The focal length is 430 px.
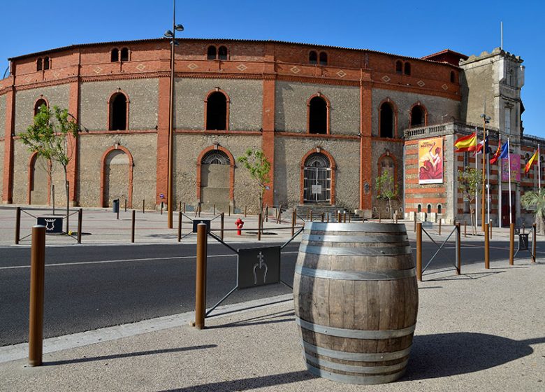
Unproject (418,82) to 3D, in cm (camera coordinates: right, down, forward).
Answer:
(1189, -926, 3512)

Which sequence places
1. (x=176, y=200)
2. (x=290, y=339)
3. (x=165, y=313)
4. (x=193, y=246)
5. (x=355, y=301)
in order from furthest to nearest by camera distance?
(x=176, y=200), (x=193, y=246), (x=165, y=313), (x=290, y=339), (x=355, y=301)

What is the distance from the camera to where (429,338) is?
4.09 m

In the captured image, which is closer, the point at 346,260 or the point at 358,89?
the point at 346,260

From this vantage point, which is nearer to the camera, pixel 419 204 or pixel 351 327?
pixel 351 327

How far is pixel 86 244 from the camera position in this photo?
472 inches

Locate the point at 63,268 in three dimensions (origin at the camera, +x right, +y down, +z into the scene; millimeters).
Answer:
(-3740, 1297, 7719)

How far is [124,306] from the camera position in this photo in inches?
207

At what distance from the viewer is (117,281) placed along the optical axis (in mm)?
6770

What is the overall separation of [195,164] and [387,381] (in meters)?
29.4

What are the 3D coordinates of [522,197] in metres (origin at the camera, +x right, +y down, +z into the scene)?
(15.69, 0.11, 26.97)

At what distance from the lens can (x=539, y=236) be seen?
2384 cm

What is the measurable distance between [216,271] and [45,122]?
1234cm

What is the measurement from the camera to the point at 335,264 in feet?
10.1

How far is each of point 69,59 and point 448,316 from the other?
35767mm

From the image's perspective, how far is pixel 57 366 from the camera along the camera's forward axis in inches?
127

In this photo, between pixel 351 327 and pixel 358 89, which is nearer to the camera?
pixel 351 327

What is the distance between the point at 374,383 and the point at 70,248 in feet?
32.6

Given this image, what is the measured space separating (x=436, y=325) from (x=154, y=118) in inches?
1179

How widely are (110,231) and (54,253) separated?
644 cm

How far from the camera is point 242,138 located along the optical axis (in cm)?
3181

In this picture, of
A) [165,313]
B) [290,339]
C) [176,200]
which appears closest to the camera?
[290,339]

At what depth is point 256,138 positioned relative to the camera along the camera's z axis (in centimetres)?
3178
